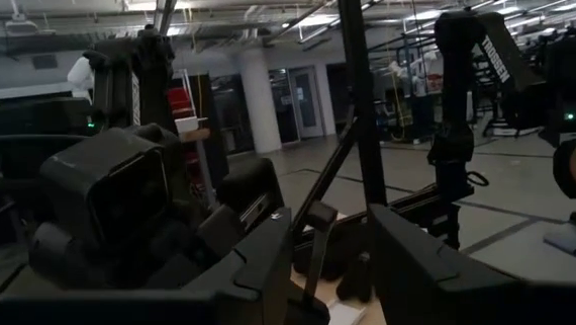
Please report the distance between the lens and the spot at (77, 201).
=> 6.3 inches.
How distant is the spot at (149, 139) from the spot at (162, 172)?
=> 0.8 inches.
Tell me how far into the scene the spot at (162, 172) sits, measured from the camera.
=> 7.5 inches.
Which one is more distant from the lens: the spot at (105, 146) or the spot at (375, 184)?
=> The spot at (375, 184).
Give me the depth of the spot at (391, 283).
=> 3.2 inches.
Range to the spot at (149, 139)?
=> 7.5 inches.
